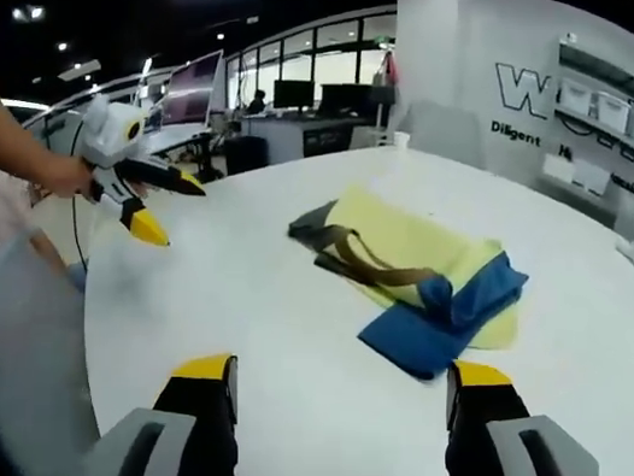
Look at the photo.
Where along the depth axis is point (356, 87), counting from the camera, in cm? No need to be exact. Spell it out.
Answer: Three hundred five centimetres.
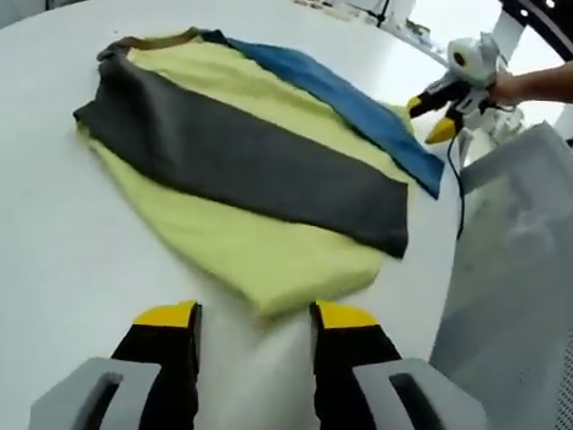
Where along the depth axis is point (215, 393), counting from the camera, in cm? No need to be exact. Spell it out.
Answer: Ten centimetres.
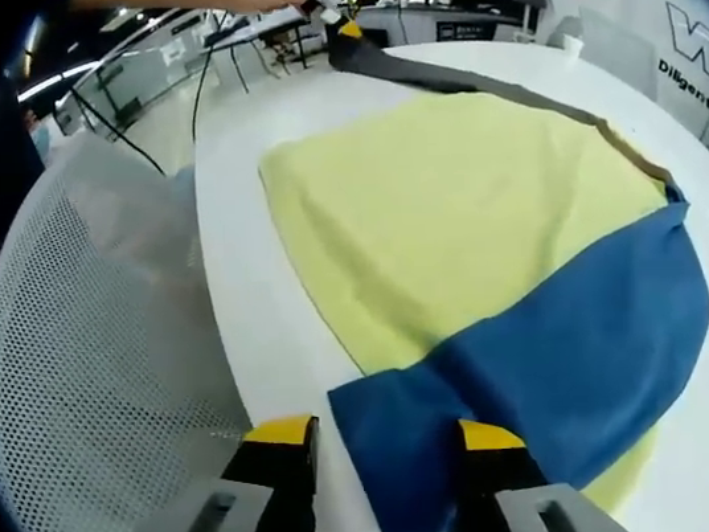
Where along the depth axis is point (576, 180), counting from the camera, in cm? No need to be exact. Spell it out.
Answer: Seventeen centimetres.
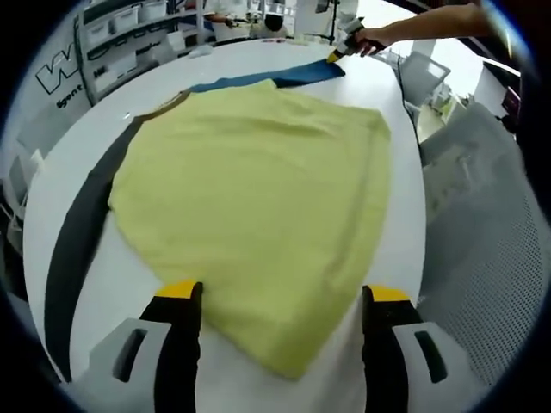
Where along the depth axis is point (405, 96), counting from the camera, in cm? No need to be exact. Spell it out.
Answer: Seventy-two centimetres.
